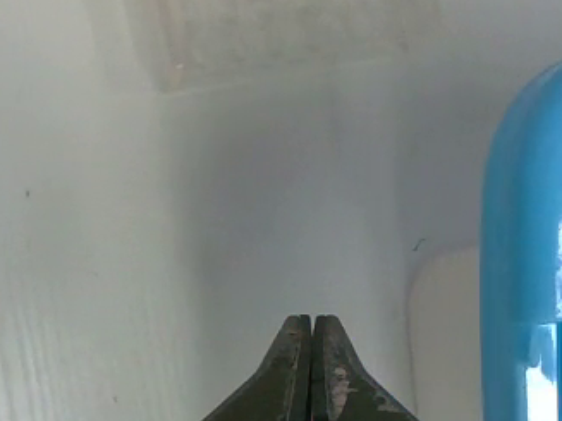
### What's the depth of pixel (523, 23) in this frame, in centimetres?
Pixel (523, 23) sits about 37.3 cm away.

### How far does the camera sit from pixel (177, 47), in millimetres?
Roughly 324 mm.

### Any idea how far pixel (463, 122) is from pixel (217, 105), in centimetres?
roughly 13.2 cm

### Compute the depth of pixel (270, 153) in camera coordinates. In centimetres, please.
Somewhere near 33.1 cm.

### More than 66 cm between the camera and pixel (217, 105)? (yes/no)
No

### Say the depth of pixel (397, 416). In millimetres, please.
Looks like 87 mm.

